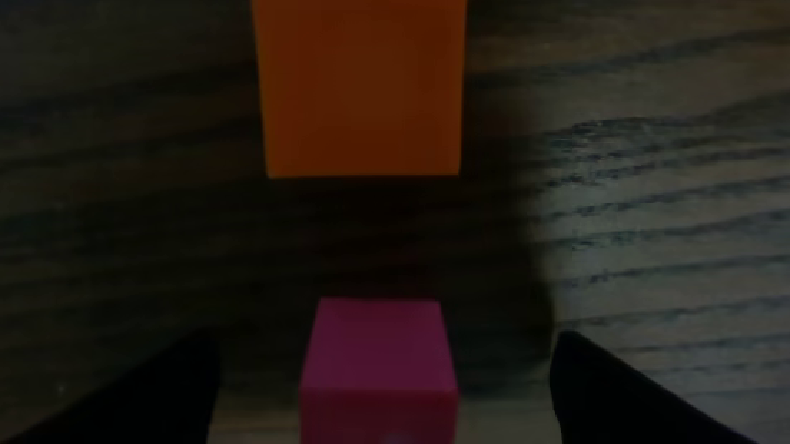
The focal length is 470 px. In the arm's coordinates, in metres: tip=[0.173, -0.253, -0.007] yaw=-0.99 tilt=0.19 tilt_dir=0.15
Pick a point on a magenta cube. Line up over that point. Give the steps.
Magenta cube: pixel (377, 365)
Spot straight below the gripper: (380, 359)
Gap right in the picture ≈ -0.001 m
Gap up in the picture ≈ 0.010 m
Picture right, in the arm's axes = (cos(yaw), sin(yaw)) = (cos(-0.99), sin(-0.99)) = (0.549, -0.836)
Picture up, in the arm's axes = (-sin(yaw), cos(yaw)) = (0.836, 0.549)
Move = gap right × picture right + gap up × picture up = -0.001 × (0.549, -0.836) + 0.010 × (0.836, 0.549) = (0.008, 0.006) m
Goal = tip + move = (0.173, -0.253) + (0.008, 0.006) = (0.181, -0.247) m
Length of the move = √(0.008² + 0.006²) = 0.010 m
Lined up before the move (within 0.02 m)? 0.010 < 0.02, so yes
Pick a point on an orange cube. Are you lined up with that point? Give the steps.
Orange cube: pixel (358, 68)
Spot straight below the gripper: (380, 359)
Gap right in the picture ≈ -0.002 m
Gap up in the picture ≈ 0.060 m
Picture right, in the arm's axes = (cos(yaw), sin(yaw)) = (cos(-0.99), sin(-0.99)) = (0.549, -0.836)
Picture up, in the arm's axes = (-sin(yaw), cos(yaw)) = (0.836, 0.549)
Move = gap right × picture right + gap up × picture up = -0.002 × (0.549, -0.836) + 0.060 × (0.836, 0.549) = (0.049, 0.035) m
Goal = tip + move = (0.173, -0.253) + (0.049, 0.035) = (0.222, -0.218) m
Length of the move = √(0.049² + 0.035²) = 0.060 m
Lined up (within 0.02 m)? 0.060 ≥ 0.02, so no
